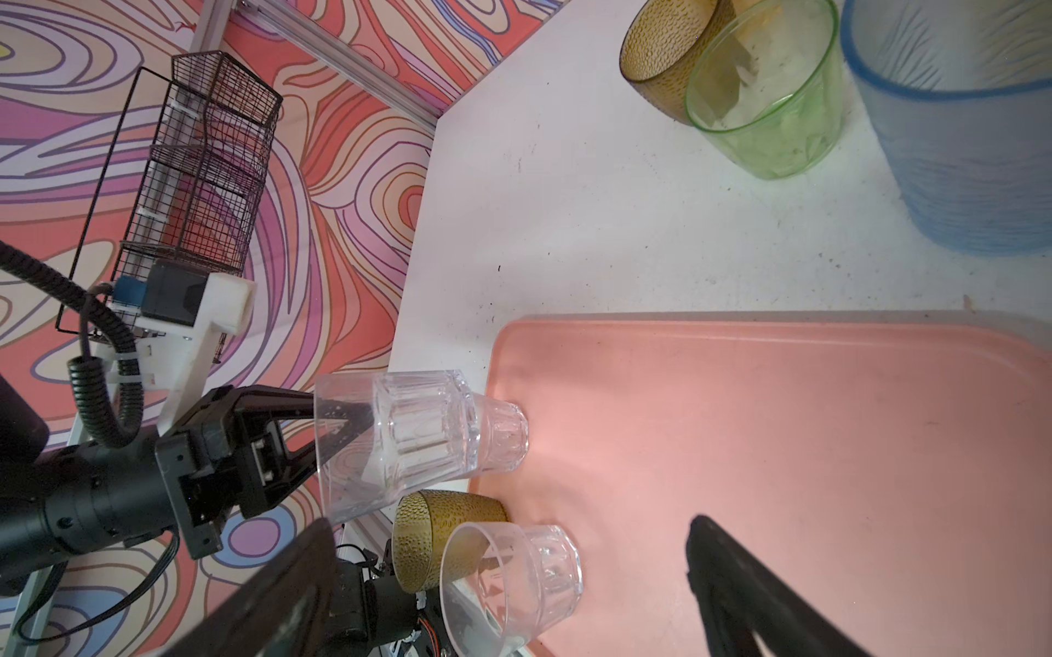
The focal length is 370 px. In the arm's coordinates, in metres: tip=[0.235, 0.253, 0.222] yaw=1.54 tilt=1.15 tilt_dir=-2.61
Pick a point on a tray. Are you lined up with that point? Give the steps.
Tray: pixel (860, 445)
Going straight down, the gripper lands at: (765, 513)
Offset right in the picture ≈ 0.052 m
Offset up in the picture ≈ 0.031 m
Picture right, in the arm's axes = (cos(yaw), sin(yaw)) = (cos(1.54), sin(1.54)) = (0.031, 1.000)
Picture up, in the arm's axes = (-sin(yaw), cos(yaw)) = (-1.000, 0.031)
Move = offset right × picture right + offset up × picture up = 0.052 × (0.031, 1.000) + 0.031 × (-1.000, 0.031) = (-0.029, 0.053) m
Goal = tip + move = (0.235, 0.253) + (-0.029, 0.053) = (0.206, 0.306) m
Length of the move = √((-0.029)² + 0.053²) = 0.060 m
Lined up (within 0.02 m)? 0.060 ≥ 0.02, so no
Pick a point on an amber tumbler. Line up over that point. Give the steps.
Amber tumbler: pixel (674, 28)
Going straight down, the gripper lands at: (765, 513)
Offset right in the picture ≈ 0.037 m (measured parallel to the ground, though from here the point appears left of the landing spot)
Offset up in the picture ≈ 0.322 m
Picture right, in the arm's axes = (cos(yaw), sin(yaw)) = (cos(1.54), sin(1.54)) = (0.031, 1.000)
Picture up, in the arm's axes = (-sin(yaw), cos(yaw)) = (-1.000, 0.031)
Move = offset right × picture right + offset up × picture up = 0.037 × (0.031, 1.000) + 0.322 × (-1.000, 0.031) = (-0.321, 0.047) m
Goal = tip + move = (0.235, 0.253) + (-0.321, 0.047) = (-0.086, 0.300) m
Length of the move = √((-0.321)² + 0.047²) = 0.324 m
Lined up to begin with (within 0.02 m)? 0.324 ≥ 0.02, so no
